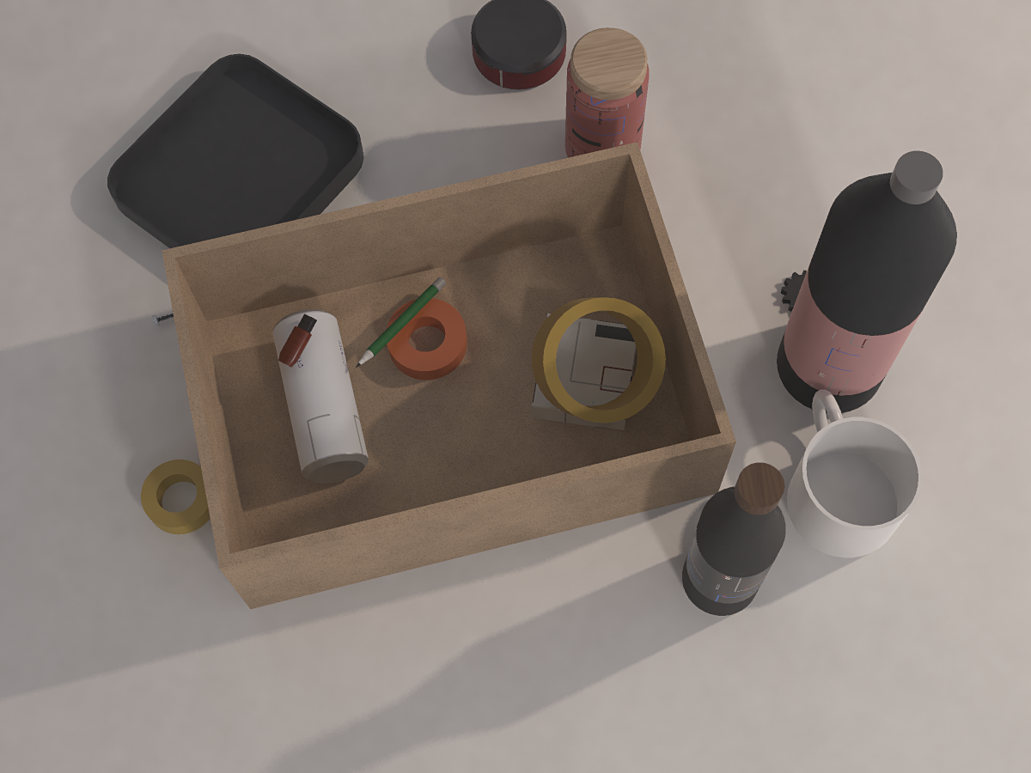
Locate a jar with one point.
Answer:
(606, 92)

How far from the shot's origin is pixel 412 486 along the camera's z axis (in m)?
1.184

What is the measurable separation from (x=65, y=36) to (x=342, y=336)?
406 mm

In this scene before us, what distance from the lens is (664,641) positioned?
113.7 centimetres

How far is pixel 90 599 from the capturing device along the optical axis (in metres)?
1.157

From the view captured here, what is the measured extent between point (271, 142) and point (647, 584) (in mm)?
513

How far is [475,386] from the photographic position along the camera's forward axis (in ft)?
3.991

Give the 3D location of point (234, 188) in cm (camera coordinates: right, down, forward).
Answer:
(-24.6, -17.3, 129.1)

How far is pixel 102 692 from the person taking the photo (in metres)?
1.129

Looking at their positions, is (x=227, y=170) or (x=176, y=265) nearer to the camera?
(x=176, y=265)

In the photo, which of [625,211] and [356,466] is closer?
[356,466]

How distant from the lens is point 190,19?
1.363 metres

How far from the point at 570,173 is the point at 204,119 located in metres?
0.361

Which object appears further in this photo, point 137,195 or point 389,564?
point 137,195

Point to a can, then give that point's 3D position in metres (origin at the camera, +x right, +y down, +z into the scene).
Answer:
(321,402), at (-0.152, 0.012, 1.156)

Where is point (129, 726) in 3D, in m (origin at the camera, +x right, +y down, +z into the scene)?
(-0.292, 0.257, 1.119)

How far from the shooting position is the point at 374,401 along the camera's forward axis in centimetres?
121.3

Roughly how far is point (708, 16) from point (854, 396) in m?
0.402

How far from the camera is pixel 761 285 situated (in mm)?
1250
